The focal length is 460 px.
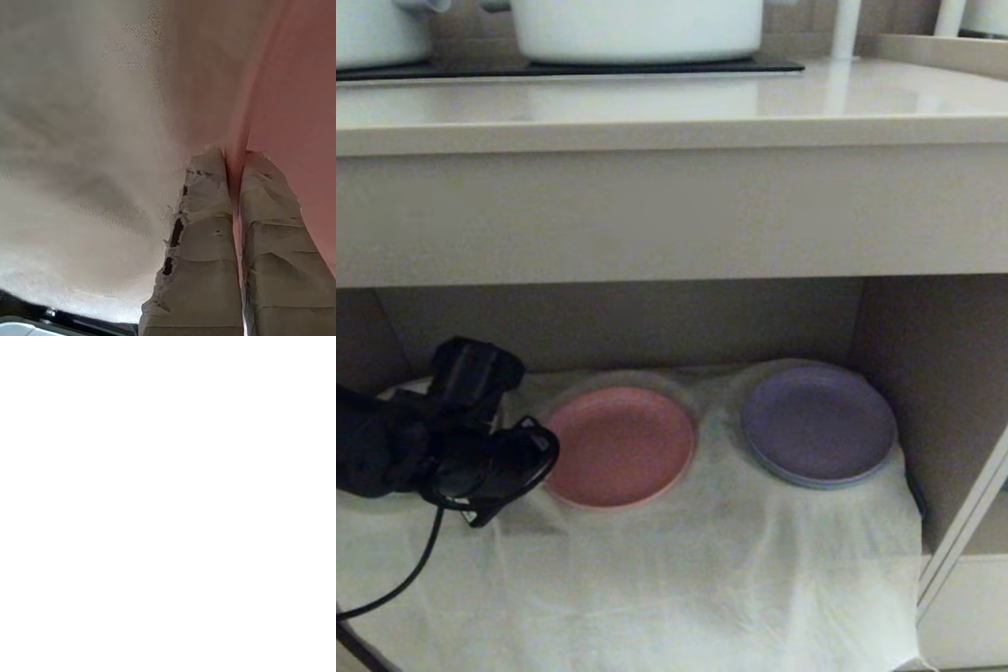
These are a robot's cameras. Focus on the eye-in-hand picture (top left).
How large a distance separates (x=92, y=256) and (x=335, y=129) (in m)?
0.11

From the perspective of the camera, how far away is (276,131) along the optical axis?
16.9 centimetres

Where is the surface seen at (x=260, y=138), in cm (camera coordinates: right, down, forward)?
(3.4, -1.1, 16.5)

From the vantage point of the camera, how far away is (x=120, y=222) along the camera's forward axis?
18.1 centimetres

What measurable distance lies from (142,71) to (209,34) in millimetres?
24

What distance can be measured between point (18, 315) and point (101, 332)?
0.09 meters

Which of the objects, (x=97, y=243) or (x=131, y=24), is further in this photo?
(x=97, y=243)

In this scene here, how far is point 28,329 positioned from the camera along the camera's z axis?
16.39 inches

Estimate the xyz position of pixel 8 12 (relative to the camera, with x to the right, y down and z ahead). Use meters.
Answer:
(-0.043, -0.042, 0.129)

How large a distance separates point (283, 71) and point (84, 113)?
7.0 centimetres

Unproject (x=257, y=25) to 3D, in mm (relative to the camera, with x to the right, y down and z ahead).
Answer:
(29, -47, 152)

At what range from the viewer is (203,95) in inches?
6.14

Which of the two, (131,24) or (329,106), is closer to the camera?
(131,24)

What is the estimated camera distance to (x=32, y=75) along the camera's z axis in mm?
139

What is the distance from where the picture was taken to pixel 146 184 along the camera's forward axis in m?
0.17

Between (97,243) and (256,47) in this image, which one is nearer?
(256,47)

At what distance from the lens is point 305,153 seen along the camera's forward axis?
0.18 m

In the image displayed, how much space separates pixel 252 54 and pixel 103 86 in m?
0.05

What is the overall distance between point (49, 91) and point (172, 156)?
0.05 metres

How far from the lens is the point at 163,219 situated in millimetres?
179

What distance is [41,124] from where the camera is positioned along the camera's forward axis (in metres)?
0.15
